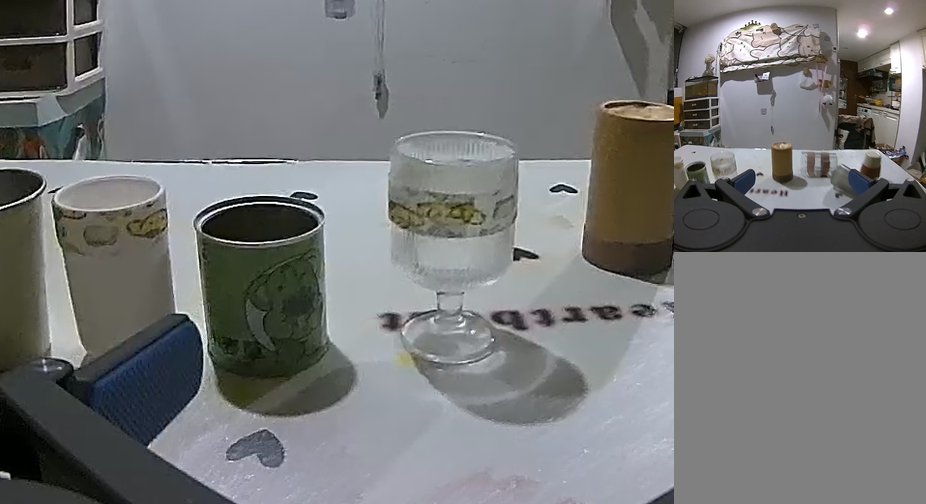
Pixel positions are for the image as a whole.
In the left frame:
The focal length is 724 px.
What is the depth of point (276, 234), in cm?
41.3
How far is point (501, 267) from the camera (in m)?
0.394
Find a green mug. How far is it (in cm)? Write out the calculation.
Position in the image: (264, 285)
Endpoints: (203, 296), (325, 284)
Apparent size = √((325 - 203)² + (296 - 284)²) = 123 px
True size ≈ 6.7 cm
Distance = focal length × true size / apparent size = 724 × 6.7 / 123 = 39.4 cm
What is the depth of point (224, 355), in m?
0.376
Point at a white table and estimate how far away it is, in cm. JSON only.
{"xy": [588, 376], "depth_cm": 38.4}
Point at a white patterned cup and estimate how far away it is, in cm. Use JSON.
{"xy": [114, 261], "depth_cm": 34.1}
